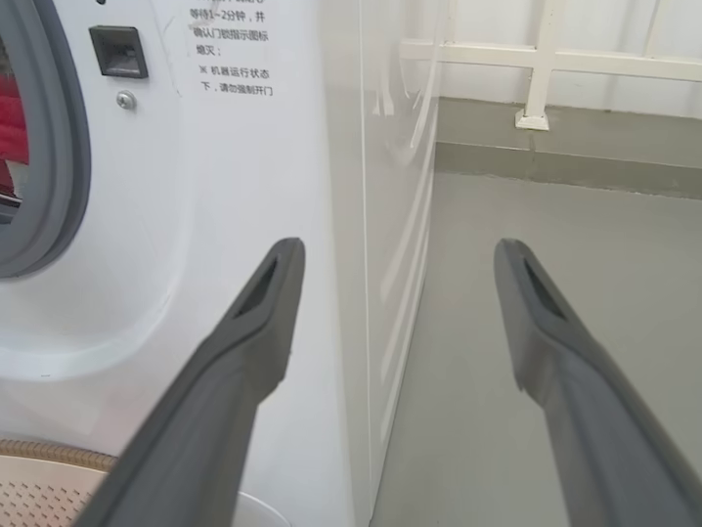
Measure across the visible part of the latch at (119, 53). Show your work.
Physical size ≈ 2.2 cm
Edge pixels: (113, 27), (125, 77)
Apparent size = √((125 - 113)² + (77 - 27)²) = 51 px
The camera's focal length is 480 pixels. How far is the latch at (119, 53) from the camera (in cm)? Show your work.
Distance = focal length × physical size / apparent size = 480 × 2.2 / 51 = 20.7 cm
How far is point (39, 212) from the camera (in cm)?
28.3
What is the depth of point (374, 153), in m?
0.281
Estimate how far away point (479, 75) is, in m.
1.196
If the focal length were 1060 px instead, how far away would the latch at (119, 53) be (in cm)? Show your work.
Distance = focal length × physical size / apparent size = 1060 × 2.2 / 51 = 45.7 cm
